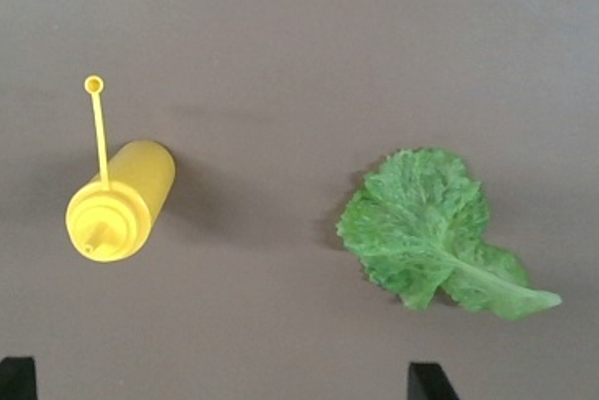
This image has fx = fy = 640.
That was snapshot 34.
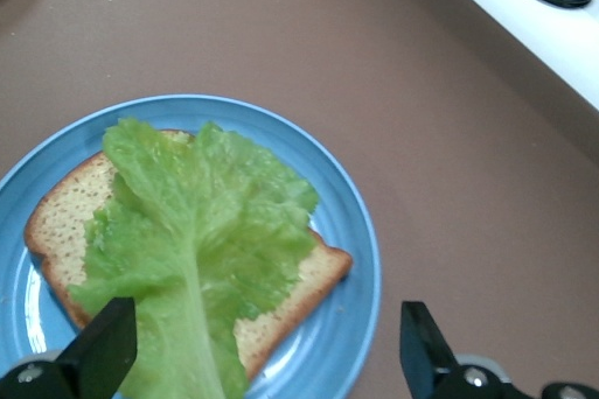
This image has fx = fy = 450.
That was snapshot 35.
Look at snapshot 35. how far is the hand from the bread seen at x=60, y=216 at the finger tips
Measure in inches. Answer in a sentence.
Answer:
I'd put it at 5.0 inches.
